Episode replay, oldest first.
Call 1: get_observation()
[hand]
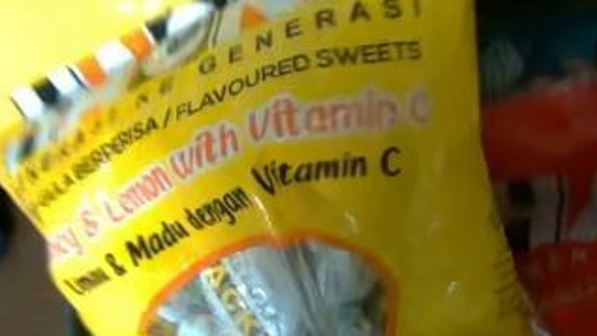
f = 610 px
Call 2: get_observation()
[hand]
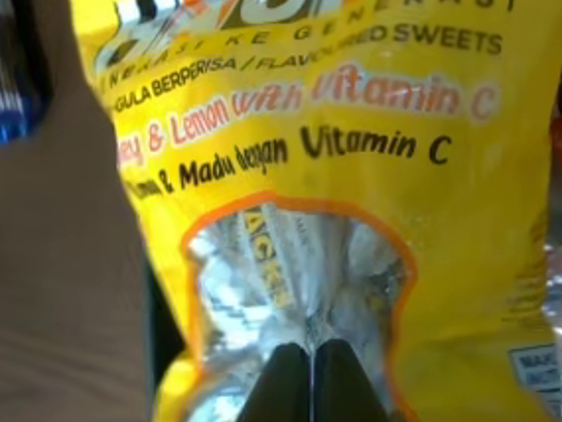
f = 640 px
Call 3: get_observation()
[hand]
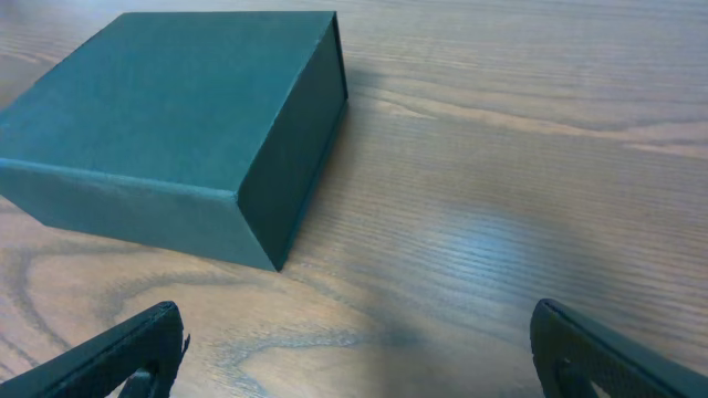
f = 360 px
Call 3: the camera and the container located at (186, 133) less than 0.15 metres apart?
No.

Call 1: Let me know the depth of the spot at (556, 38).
Approx. 0.126 metres.

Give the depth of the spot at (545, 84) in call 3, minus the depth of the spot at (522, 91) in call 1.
0.190 metres.

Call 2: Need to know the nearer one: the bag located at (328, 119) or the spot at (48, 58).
The bag located at (328, 119).

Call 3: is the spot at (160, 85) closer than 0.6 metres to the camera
Yes.

